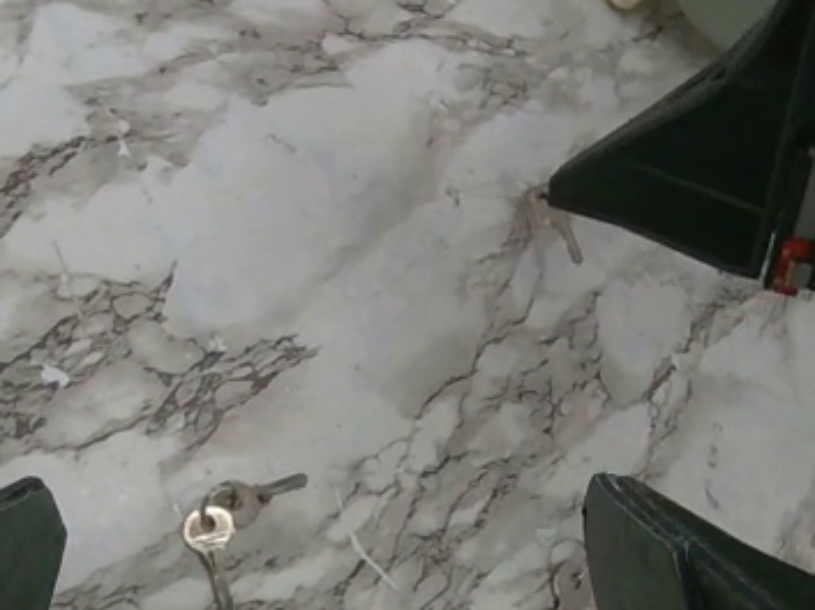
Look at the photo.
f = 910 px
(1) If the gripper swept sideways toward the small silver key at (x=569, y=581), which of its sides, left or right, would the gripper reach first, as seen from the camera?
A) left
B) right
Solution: A
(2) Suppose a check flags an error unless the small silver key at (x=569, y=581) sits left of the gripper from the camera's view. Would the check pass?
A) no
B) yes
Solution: A
